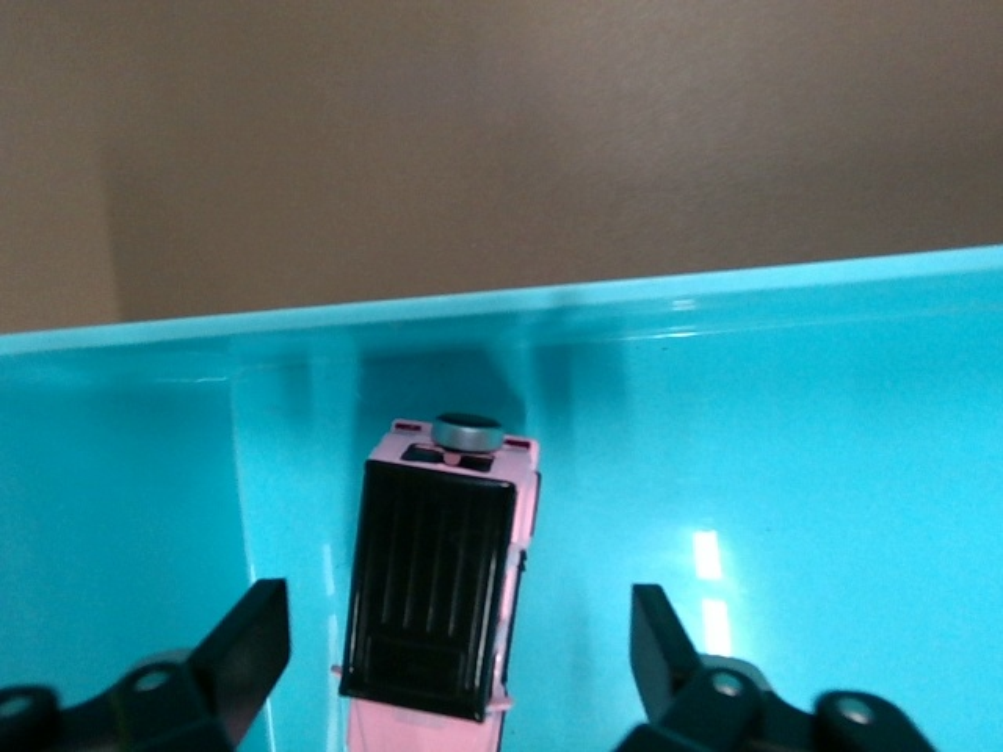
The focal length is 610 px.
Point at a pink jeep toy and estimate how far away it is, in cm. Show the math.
Pixel: (450, 486)
Edge pixels: (354, 576), (515, 596)
Span in pixels = sqrt((515 - 354)^2 + (596 - 576)^2) = 162 px
Physical span ≈ 4.4 cm
Distance = focal length * physical span / span in pixels = 610 * 4.4 / 162 = 16.6 cm
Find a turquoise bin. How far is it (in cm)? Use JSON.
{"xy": [771, 442], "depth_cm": 20.2}
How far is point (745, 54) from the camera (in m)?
0.195
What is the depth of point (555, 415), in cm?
20.8
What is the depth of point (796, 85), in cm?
19.5
